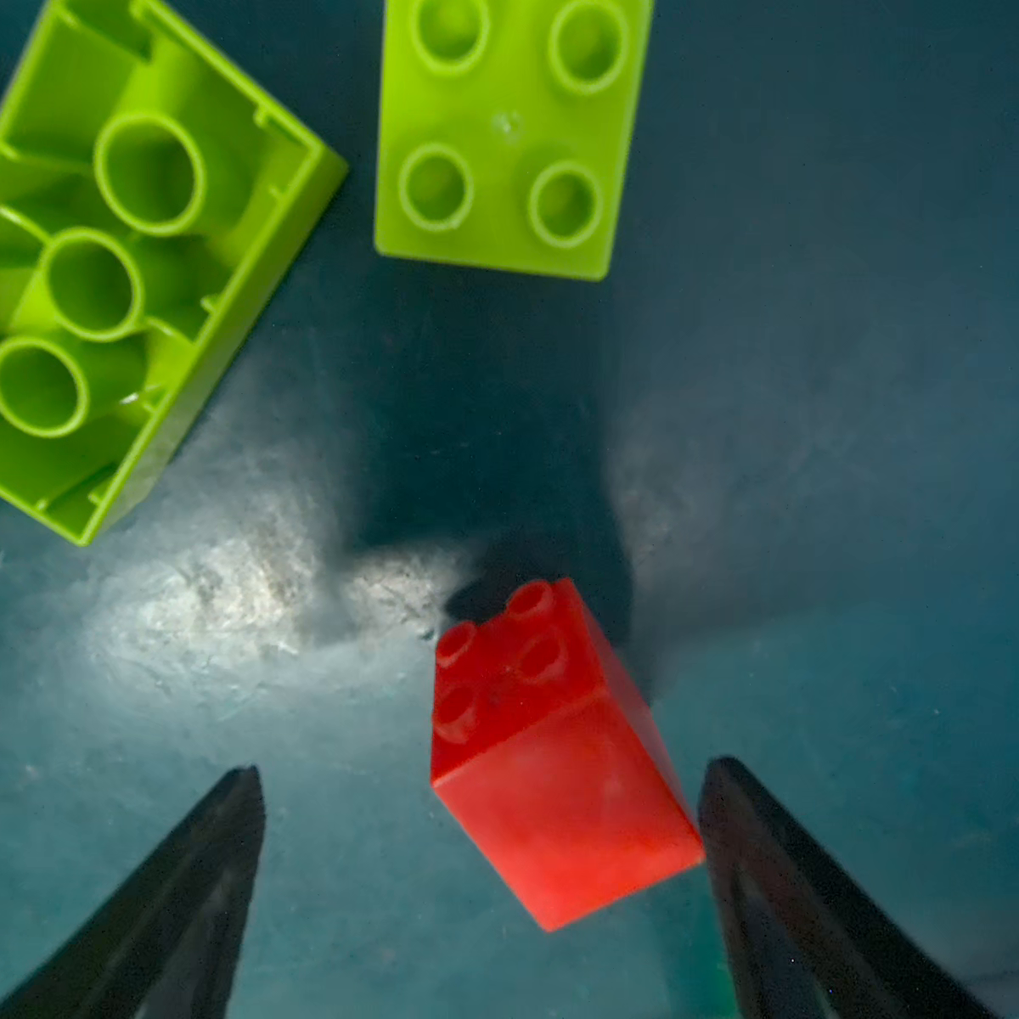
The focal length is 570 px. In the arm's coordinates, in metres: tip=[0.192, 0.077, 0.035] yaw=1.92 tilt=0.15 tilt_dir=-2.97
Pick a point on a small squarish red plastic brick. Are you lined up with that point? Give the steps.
Small squarish red plastic brick: at (555, 779)
Going straight down, the gripper lands at: (487, 823)
Gap right in the image ≈ 0.010 m
Gap up in the image ≈ 0.010 m
Image right, in the arm's axes = (cos(yaw), sin(yaw)) = (cos(1.92), sin(1.92)) = (-0.342, 0.940)
Image up, in the arm's axes = (-sin(yaw), cos(yaw)) = (-0.940, -0.342)
Move = gap right × image right + gap up × image up = 0.010 × (-0.342, 0.940) + 0.010 × (-0.940, -0.342) = (-0.013, 0.006) m
New position = tip + move = (0.192, 0.077) + (-0.013, 0.006) = (0.179, 0.083) m
Length of the move = √((-0.013)² + 0.006²) = 0.014 m
Lined up (within 0.02 m)? 0.014 < 0.02, so yes
